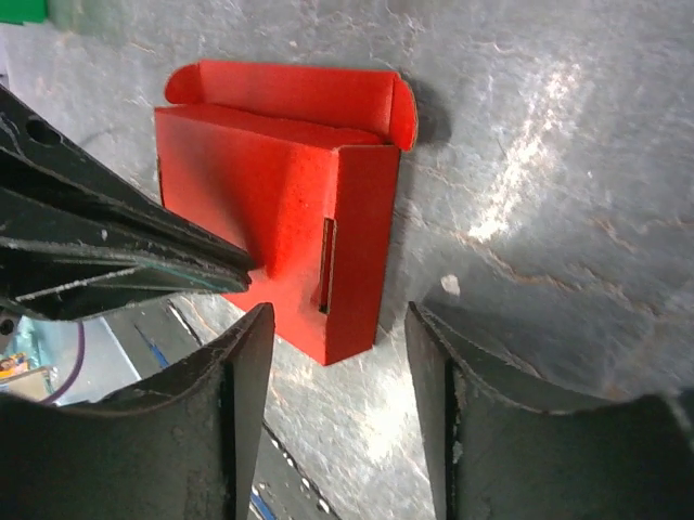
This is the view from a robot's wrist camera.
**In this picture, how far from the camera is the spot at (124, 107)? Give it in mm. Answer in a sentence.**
The distance from the camera to the spot at (124, 107) is 297 mm.

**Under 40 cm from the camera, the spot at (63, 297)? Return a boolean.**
True

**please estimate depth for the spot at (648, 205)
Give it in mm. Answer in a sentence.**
The camera sees the spot at (648, 205) at a depth of 98 mm.

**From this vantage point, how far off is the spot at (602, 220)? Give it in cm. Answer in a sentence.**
Measured from the camera, the spot at (602, 220) is 10.5 cm away.

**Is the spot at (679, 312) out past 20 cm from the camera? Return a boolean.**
False

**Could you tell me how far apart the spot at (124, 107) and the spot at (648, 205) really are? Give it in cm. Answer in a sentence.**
The spot at (124, 107) and the spot at (648, 205) are 31.7 cm apart.

